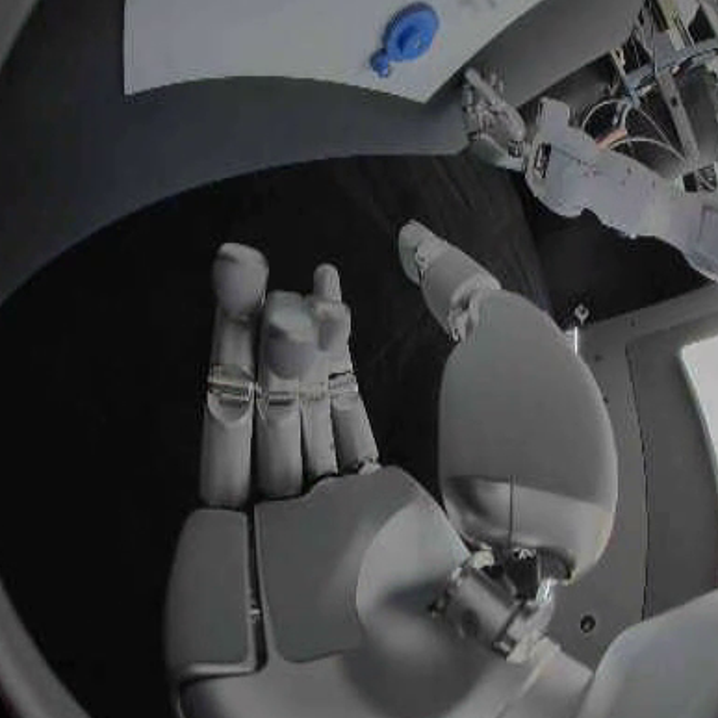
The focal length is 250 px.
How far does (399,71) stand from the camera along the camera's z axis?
0.714 feet

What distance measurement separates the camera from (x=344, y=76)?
194 millimetres

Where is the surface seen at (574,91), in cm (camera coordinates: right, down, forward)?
(131.7, -129.9, 79.4)

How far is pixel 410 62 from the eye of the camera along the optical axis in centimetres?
20.6

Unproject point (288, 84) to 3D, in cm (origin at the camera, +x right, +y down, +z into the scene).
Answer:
(-7.3, -20.5, 17.4)

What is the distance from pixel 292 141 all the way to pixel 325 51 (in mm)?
125

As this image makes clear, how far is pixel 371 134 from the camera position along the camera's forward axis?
352 millimetres

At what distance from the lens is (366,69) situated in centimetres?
19.6

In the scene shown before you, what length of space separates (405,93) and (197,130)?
0.28 meters

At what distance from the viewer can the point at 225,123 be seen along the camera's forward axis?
0.17 metres

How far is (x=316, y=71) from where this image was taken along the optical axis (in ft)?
0.56

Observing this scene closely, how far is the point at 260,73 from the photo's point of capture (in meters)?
0.14

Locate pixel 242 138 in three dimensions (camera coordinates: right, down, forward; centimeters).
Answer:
(-12.9, -18.2, 20.7)

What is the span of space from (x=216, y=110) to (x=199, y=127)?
20mm

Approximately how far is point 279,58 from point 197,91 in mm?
70

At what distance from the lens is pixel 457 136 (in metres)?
0.54

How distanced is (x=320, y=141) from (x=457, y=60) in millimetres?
220

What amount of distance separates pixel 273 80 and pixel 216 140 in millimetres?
75
